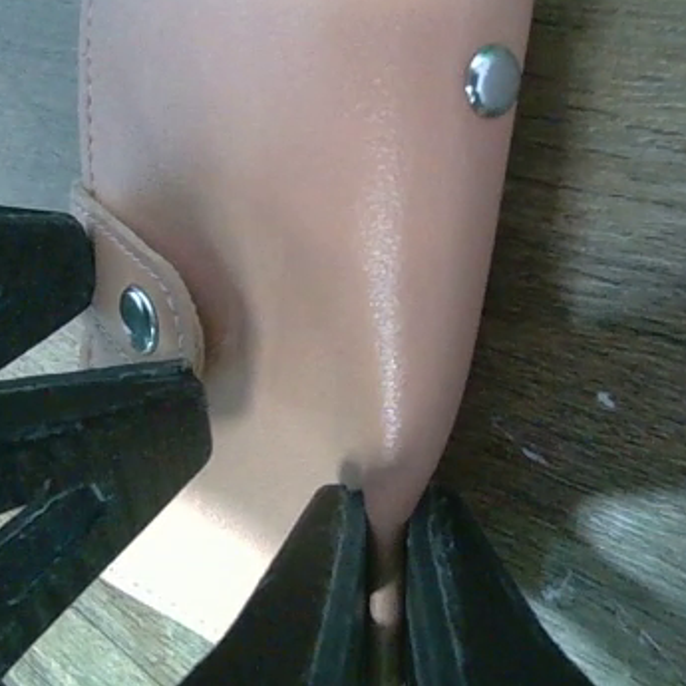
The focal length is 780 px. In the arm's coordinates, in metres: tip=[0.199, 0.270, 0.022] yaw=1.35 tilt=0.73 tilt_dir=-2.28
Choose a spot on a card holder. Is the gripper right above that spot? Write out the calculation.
Card holder: pixel (321, 173)
Spot straight below the gripper: (437, 502)
Error right in the image ≈ -0.001 m
Error up in the image ≈ 0.044 m
Image right, in the arm's axes = (cos(yaw), sin(yaw)) = (cos(1.35), sin(1.35)) = (0.219, 0.976)
Image up, in the arm's axes = (-sin(yaw), cos(yaw)) = (-0.976, 0.219)
Move = error right × image right + error up × image up = -0.001 × (0.219, 0.976) + 0.044 × (-0.976, 0.219) = (-0.043, 0.009) m
Goal = tip + move = (0.199, 0.270) + (-0.043, 0.009) = (0.156, 0.279) m
Length of the move = √((-0.043)² + 0.009²) = 0.044 m
Lined up (within 0.02 m)? 0.044 ≥ 0.02, so no
